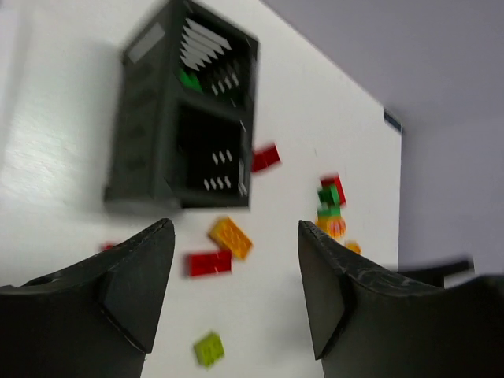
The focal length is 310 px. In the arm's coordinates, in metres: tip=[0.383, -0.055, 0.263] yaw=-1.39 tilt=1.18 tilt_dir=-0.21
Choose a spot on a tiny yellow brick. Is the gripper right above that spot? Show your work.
Tiny yellow brick: at (226, 234)
Where the gripper would land: (86, 231)
Gap right in the picture ≈ 0.172 m
Gap up in the picture ≈ -0.002 m
Picture right, in the arm's axes = (cos(yaw), sin(yaw)) = (cos(-1.39), sin(-1.39)) = (0.180, -0.984)
Picture up, in the arm's axes = (-sin(yaw), cos(yaw)) = (0.984, 0.180)
Move = gap right * picture right + gap up * picture up = 0.172 * (0.180, -0.984) + (-0.002) * (0.984, 0.180) = (0.029, -0.170) m
Goal = tip + move = (0.383, -0.055) + (0.029, -0.170) = (0.412, -0.225) m
Distance to move = sqrt(0.029^2 + (-0.170)^2) = 0.172 m
Lined up (within 0.02 m)? 0.172 >= 0.02, so no
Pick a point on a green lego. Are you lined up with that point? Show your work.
Green lego: at (209, 350)
Where the gripper would land: (86, 231)
Gap right in the picture ≈ 0.153 m
Gap up in the picture ≈ -0.153 m
Picture right, in the arm's axes = (cos(yaw), sin(yaw)) = (cos(-1.39), sin(-1.39)) = (0.180, -0.984)
Picture up, in the arm's axes = (-sin(yaw), cos(yaw)) = (0.984, 0.180)
Move = gap right * picture right + gap up * picture up = 0.153 * (0.180, -0.984) + (-0.153) * (0.984, 0.180) = (-0.123, -0.178) m
Goal = tip + move = (0.383, -0.055) + (-0.123, -0.178) = (0.260, -0.233) m
Distance to move = sqrt((-0.123)^2 + (-0.178)^2) = 0.216 m
Lined up (within 0.02 m)? 0.216 >= 0.02, so no
